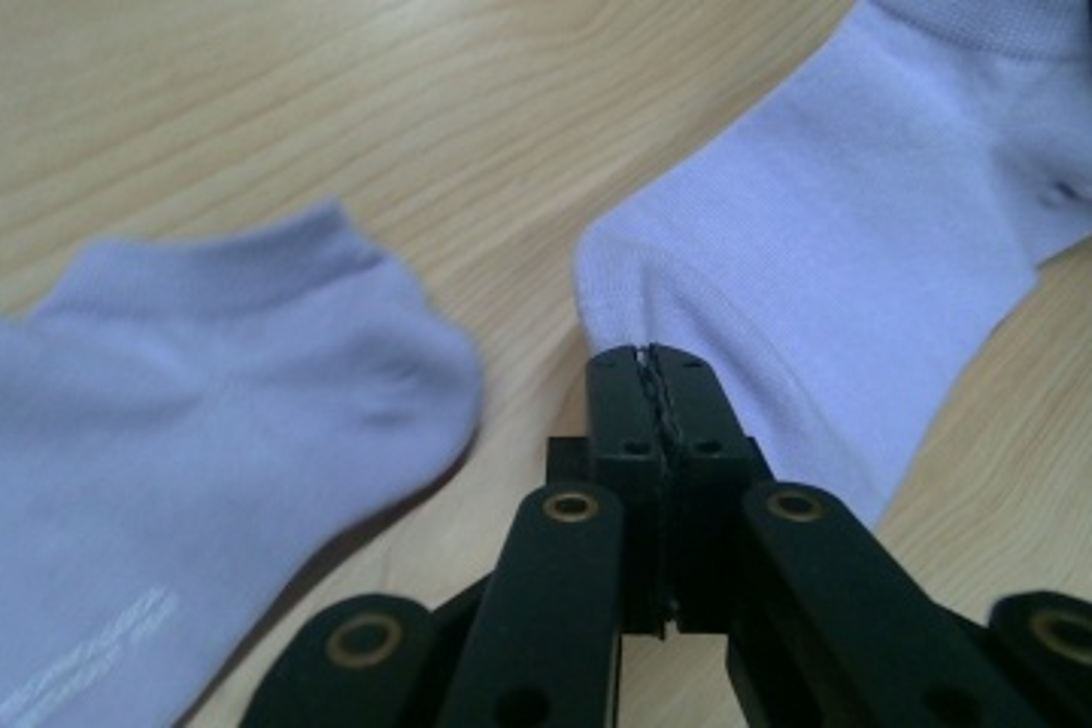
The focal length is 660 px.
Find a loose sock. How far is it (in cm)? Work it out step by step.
Position in the image: (186, 411)
Edges: (5, 320), (267, 602)
Apparent size = √((267 - 5)² + (602 - 320)²) = 385 px
Physical size ≈ 7.7 cm
Distance = focal length × physical size / apparent size = 660 × 7.7 / 385 = 13.2 cm
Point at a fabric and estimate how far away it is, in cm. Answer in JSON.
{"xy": [872, 229], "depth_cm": 17.0}
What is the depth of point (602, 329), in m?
0.115
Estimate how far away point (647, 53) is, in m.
0.203
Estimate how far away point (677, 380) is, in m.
0.095
